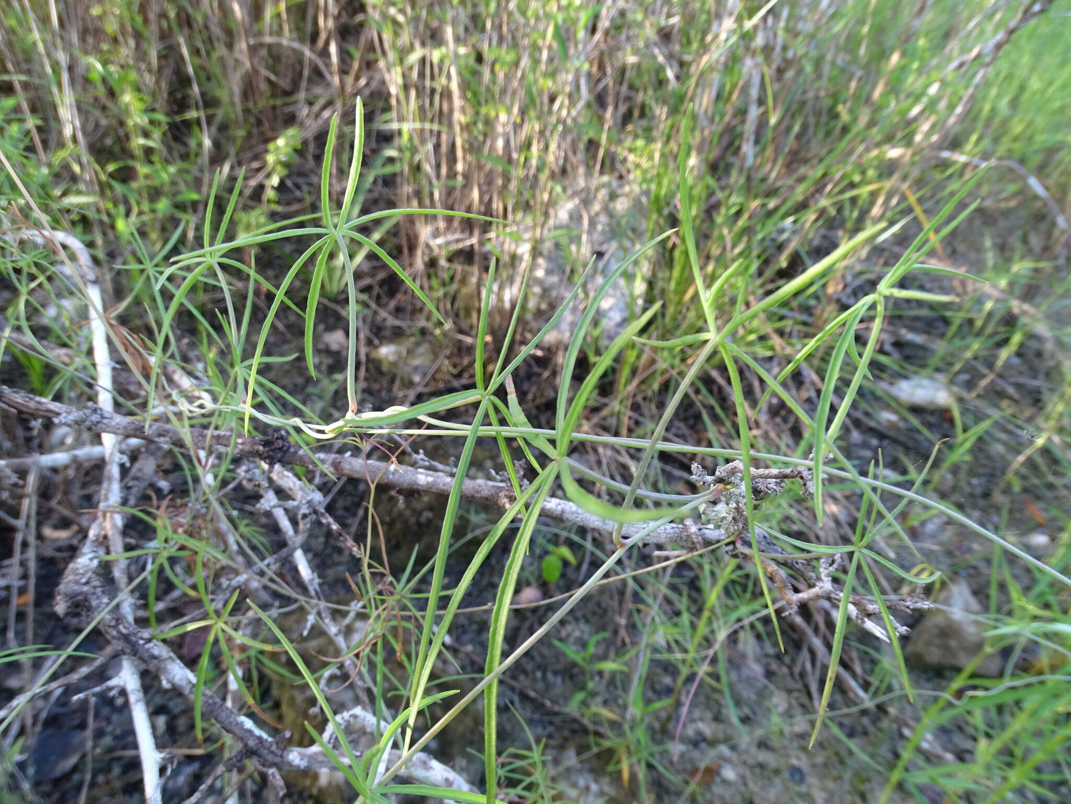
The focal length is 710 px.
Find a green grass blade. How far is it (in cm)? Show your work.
Pixel: (835, 648)
Edge pixels: (812, 746), (857, 551)
Size in pixels = sqrt((857 - 812)**2 + (746 - 551)**2) = 200 px
Real size ~ 7.4 cm
Distance from the camera = focal length * real size / size in pixels = 710 * 7.4 / 200 = 26.3 cm
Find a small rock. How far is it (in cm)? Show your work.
Pixel: (952, 635)
Edge pixels: (949, 668), (956, 581)
Size in pixels = sqrt((956 - 949)**2 + (668 - 581)**2) = 87 px
Real size ~ 6.6 cm
Distance from the camera = focal length * real size / size in pixels = 710 * 6.6 / 87 = 53.9 cm
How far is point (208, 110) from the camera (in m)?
0.70
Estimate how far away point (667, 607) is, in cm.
55.6
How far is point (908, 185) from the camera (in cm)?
62.9
